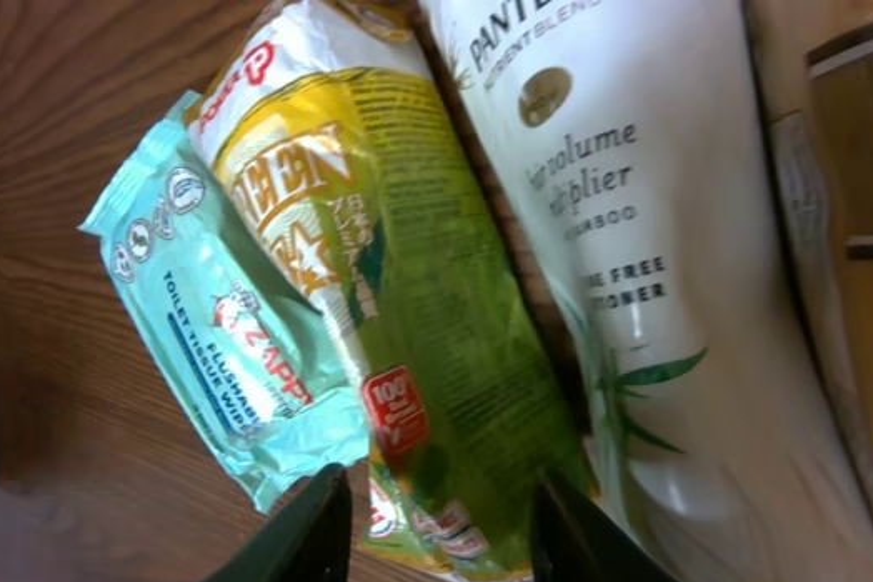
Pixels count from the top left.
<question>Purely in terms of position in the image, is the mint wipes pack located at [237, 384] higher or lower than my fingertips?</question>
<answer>Higher.</answer>
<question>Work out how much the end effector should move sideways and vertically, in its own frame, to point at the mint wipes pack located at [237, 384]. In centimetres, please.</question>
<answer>Left: 6.4 centimetres / down: 2.4 centimetres.</answer>
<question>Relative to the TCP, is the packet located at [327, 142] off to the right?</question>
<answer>No.</answer>
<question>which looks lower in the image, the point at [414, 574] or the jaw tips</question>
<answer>The point at [414, 574].</answer>
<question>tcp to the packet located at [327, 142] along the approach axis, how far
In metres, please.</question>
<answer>0.034 metres.</answer>
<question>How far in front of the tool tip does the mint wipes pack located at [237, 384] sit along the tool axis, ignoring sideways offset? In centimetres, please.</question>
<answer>7.1 centimetres.</answer>
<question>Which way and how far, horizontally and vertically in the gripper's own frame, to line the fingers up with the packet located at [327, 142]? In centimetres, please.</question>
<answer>Left: 2.1 centimetres / up: 5.5 centimetres.</answer>
